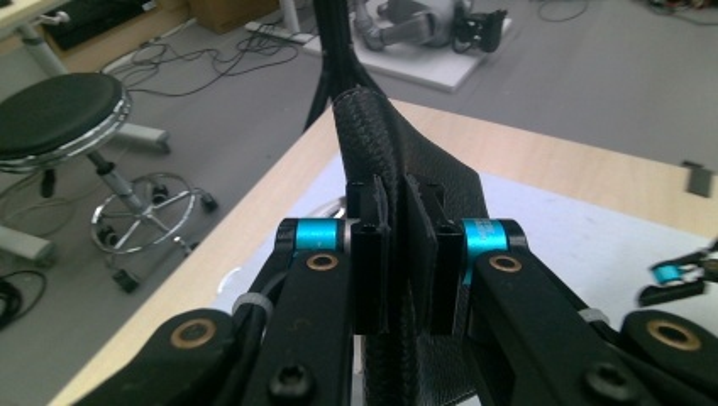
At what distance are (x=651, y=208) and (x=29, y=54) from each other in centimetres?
185.0

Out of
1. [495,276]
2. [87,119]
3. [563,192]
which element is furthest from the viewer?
[87,119]

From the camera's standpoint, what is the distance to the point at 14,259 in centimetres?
119.5

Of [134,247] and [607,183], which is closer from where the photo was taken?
[607,183]

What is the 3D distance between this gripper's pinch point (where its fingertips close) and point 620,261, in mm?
314

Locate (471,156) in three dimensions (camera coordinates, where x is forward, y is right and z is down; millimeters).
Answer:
(452, 138, -57)

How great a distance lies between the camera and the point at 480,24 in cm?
157.8

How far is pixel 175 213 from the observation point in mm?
1203

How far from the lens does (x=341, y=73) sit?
120.5 cm

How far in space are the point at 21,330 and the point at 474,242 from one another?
1.41m

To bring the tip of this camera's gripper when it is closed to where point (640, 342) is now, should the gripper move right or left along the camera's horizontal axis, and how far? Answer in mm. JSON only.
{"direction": "right", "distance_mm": 33}

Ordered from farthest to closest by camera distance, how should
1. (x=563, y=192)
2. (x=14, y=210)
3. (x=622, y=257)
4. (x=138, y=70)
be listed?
1. (x=138, y=70)
2. (x=14, y=210)
3. (x=563, y=192)
4. (x=622, y=257)

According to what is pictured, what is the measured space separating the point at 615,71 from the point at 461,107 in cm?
68.9

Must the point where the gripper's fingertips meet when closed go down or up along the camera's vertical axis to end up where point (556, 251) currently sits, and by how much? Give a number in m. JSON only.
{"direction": "down", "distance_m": 0.037}

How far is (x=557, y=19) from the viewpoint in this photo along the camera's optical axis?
1.86m

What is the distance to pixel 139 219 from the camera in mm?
1091

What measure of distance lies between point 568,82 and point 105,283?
184.8 centimetres

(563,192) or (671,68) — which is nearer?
(563,192)

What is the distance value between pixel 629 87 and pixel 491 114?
0.57 m

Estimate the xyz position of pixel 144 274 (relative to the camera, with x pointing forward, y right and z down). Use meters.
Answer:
(1.106, -0.649, 0.218)

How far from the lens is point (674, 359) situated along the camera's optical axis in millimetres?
52

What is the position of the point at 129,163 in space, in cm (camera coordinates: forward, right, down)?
(145.4, -91.4, -15.9)

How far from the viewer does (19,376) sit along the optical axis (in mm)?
951

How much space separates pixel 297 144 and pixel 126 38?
7.067 feet

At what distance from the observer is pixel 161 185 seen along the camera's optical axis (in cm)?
124.5

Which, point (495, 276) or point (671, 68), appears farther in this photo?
point (671, 68)

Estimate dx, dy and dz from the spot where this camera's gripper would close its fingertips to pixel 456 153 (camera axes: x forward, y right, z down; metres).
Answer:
(0.345, 0.111, -0.070)
